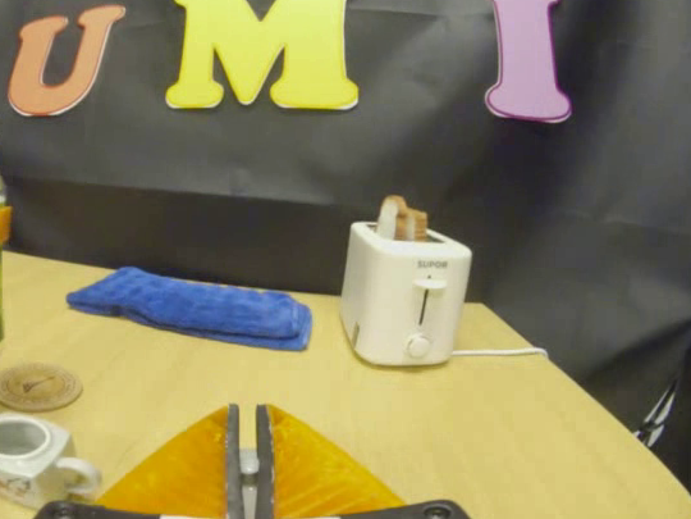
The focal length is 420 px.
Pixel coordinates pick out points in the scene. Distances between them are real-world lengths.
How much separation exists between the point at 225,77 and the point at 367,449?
0.682 metres

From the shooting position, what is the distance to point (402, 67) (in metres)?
0.607

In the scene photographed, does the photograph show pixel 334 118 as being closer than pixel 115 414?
No

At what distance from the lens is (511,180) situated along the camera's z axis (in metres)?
0.625

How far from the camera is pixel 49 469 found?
0.516 feet

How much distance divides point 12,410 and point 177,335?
264mm

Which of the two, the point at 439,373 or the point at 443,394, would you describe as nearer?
the point at 443,394

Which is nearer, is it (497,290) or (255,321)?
(255,321)

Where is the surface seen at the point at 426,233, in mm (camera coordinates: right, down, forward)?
(108, -36, 533)

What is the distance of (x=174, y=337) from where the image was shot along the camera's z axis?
1.638ft

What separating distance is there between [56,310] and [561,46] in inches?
37.00

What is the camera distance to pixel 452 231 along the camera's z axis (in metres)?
0.671

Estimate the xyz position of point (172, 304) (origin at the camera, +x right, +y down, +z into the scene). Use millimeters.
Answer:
(-250, 79, 561)

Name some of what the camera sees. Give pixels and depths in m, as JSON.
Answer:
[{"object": "pale wooden table", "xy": [402, 433], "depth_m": 0.353}, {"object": "cream-white plastic toaster", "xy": [403, 312], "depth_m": 0.465}, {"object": "folded blue towel", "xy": [193, 308], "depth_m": 0.560}, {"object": "round brown coaster", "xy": [37, 386], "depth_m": 0.303}]

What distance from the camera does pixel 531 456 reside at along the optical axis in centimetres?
30.7

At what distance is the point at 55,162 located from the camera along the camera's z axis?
0.683m

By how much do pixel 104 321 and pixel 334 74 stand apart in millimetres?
573

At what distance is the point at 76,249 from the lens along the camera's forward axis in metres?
0.724
